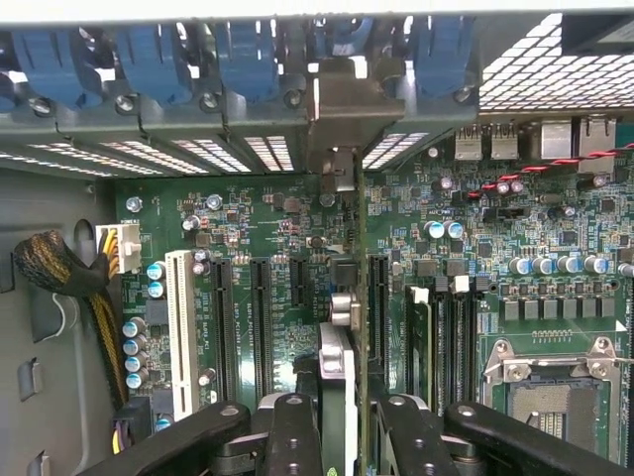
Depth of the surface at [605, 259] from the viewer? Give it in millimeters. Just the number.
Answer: 205
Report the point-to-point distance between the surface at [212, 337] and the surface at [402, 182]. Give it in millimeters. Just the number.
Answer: 129
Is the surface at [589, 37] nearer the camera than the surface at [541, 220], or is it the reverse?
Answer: surface at [589, 37]
